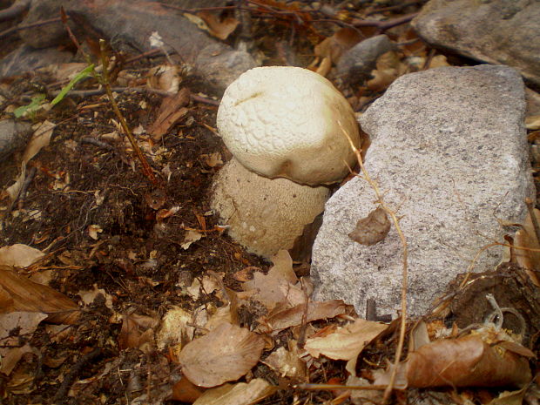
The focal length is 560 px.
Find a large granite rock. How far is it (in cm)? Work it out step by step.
Pixel: (430, 187)
Opposite edges: (354, 304), (507, 67)
Span in pixels = √((507 − 354)² + (304 − 67)²) = 282 px
Actual span ≈ 16.8 cm
Distance = focal length × actual span / span in pixels = 560 × 16.8 / 282 = 33.4 cm
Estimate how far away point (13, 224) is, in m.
0.415
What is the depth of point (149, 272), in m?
0.396
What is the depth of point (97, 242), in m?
0.396
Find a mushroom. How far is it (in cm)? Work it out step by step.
Pixel: (280, 153)
Opposite edges: (254, 253), (301, 70)
Span in pixels = √((301 − 254)² + (253 − 70)²) = 189 px
Actual span ≈ 11.9 cm
Distance = focal length × actual span / span in pixels = 560 × 11.9 / 189 = 35.3 cm
